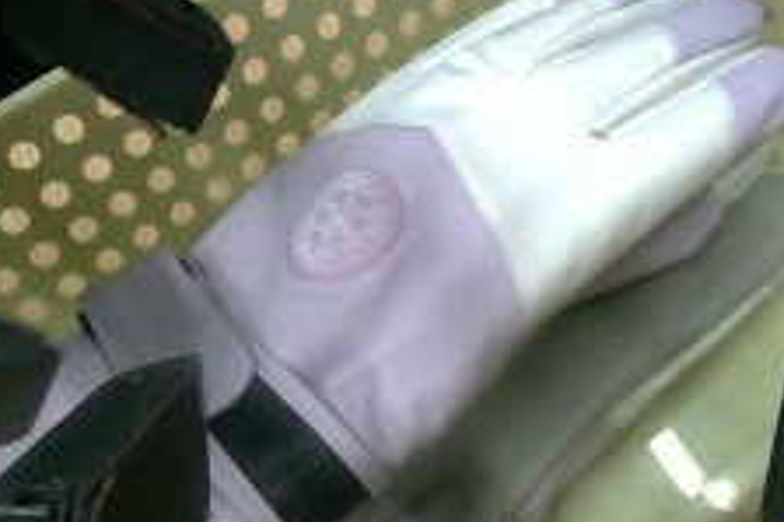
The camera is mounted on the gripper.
How far off is the round embossed badge from whoever took this picture?
a. 0.174m b. 0.737m c. 1.516m d. 0.358m
a. 0.174m
Before I do anything, I need to know how wide the round embossed badge is.
a. 0.029m b. 0.044m c. 0.100m d. 0.067m
a. 0.029m
Checking: how far is the glove located at column 523, row 152 from my camera right now?
a. 0.089m b. 0.247m c. 0.125m d. 0.176m
d. 0.176m
